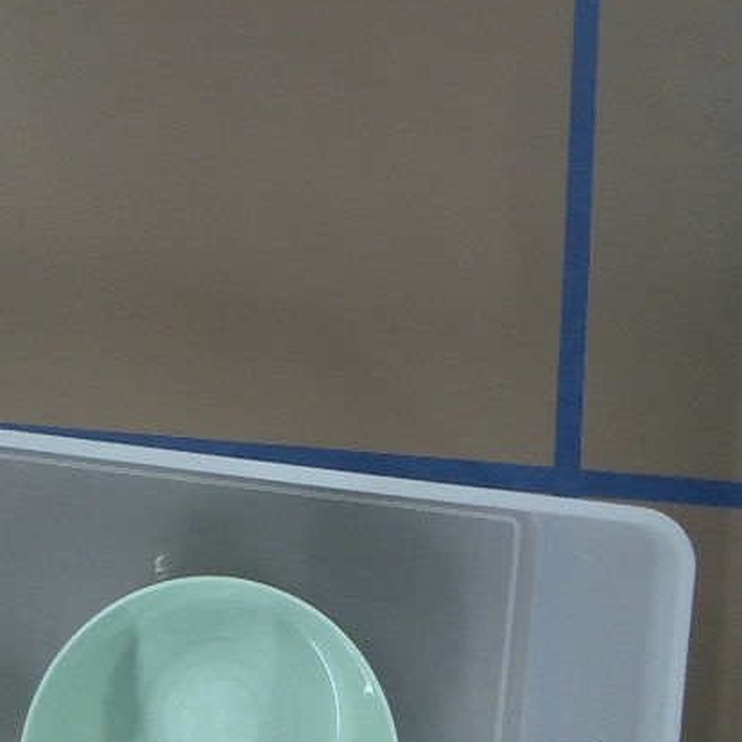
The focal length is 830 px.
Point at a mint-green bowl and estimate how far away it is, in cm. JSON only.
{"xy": [198, 664], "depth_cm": 30.3}
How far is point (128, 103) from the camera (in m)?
0.33
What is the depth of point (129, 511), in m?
0.31
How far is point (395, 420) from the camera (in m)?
0.32
